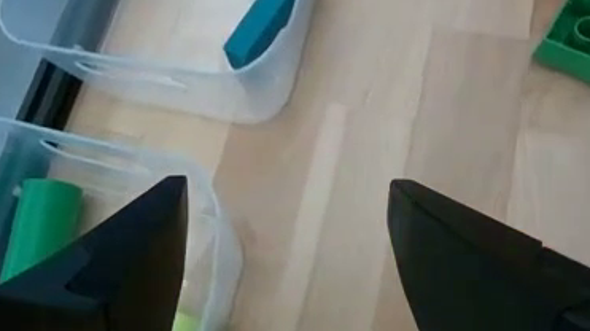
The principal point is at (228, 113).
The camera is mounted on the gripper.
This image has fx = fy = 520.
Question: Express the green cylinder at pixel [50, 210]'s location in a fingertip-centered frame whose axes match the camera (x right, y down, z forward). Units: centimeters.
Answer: (-10.1, 3.1, 15.3)

